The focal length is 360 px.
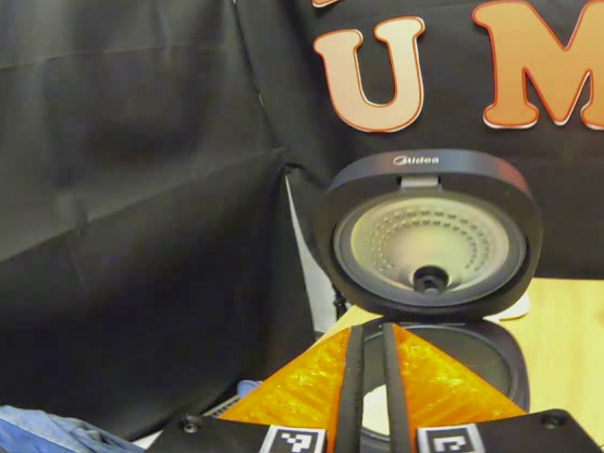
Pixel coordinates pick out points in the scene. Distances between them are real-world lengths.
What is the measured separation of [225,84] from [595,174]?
3.183ft

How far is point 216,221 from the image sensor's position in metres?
0.897

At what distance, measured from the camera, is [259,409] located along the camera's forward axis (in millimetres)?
90

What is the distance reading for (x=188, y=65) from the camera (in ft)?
2.584

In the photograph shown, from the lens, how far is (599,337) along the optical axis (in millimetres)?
432

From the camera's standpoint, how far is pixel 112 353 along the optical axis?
66.2 centimetres

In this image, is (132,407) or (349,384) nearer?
(349,384)

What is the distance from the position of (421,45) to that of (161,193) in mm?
701

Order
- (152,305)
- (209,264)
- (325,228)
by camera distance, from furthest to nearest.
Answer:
(209,264), (152,305), (325,228)

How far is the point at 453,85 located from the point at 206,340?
0.941 m

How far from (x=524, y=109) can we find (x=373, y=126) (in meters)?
0.382

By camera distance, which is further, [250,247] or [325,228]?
[250,247]

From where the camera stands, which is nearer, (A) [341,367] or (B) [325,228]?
(A) [341,367]

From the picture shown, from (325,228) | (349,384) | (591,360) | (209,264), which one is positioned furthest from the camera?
(209,264)

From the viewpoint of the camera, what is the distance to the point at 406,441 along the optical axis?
6.8cm

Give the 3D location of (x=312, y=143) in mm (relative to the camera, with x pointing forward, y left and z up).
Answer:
(1021, -29, 284)

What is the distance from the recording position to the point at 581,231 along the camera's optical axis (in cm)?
57.8

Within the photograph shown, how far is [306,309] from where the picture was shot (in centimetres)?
126.3

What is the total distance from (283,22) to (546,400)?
46.97 inches

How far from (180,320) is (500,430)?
0.867 m

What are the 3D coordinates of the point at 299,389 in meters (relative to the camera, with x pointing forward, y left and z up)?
(0.101, 0.003, -0.059)

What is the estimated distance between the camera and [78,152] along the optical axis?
588mm

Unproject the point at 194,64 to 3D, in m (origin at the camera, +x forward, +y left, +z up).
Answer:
(0.802, 0.306, 0.468)
